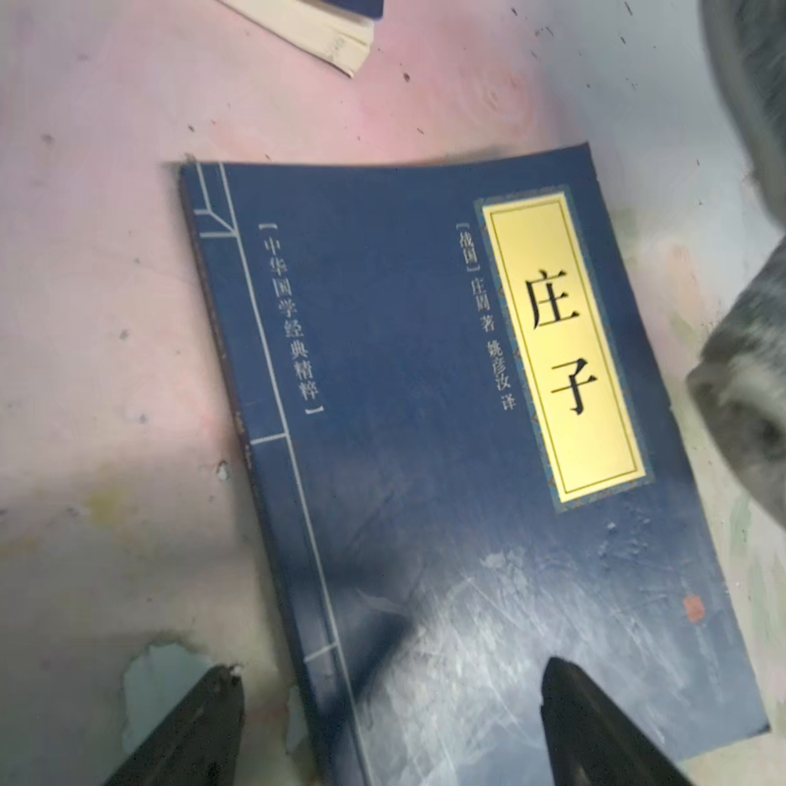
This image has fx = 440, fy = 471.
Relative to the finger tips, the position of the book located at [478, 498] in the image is higher.
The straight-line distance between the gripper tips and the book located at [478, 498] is 0.05 meters.
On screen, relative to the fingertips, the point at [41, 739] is lower.
